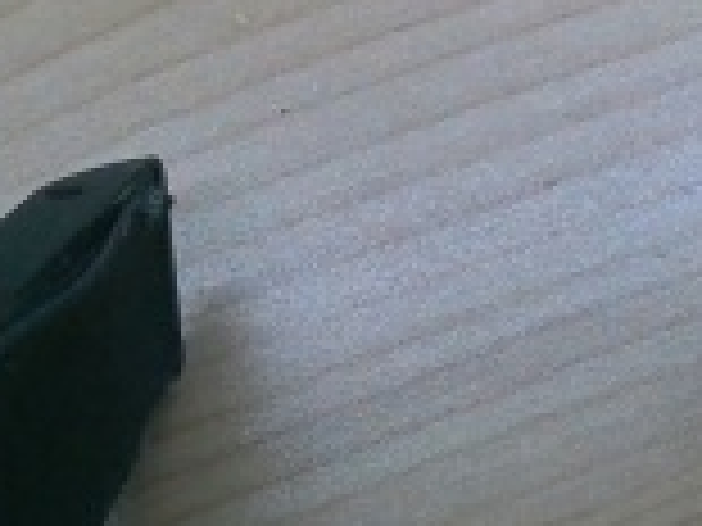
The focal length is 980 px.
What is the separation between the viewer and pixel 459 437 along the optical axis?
10.4cm

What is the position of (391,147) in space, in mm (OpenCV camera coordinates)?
(5, -14, 116)

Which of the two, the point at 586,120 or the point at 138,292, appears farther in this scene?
the point at 586,120

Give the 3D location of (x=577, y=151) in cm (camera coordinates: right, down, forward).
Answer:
(2.7, -1.3, 11.4)

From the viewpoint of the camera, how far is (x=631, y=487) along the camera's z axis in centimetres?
10.2

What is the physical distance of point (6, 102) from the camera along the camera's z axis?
0.12 metres

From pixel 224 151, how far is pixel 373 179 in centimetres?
1.8

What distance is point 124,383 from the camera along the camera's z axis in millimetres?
81

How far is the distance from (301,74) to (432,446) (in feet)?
0.16

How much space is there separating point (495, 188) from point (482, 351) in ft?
0.06

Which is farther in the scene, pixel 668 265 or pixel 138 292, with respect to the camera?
pixel 668 265

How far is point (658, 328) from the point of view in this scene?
10.7cm

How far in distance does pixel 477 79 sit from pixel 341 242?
27 mm

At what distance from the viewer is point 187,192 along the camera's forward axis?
11.6cm

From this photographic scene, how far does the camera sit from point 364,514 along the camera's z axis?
0.333ft

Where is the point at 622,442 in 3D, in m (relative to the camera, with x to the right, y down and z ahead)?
(0.029, 0.019, 0.103)

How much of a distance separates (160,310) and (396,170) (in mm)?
36

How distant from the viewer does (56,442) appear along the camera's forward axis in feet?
0.23

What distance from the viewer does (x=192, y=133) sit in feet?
0.39

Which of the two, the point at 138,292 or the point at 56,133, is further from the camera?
the point at 56,133
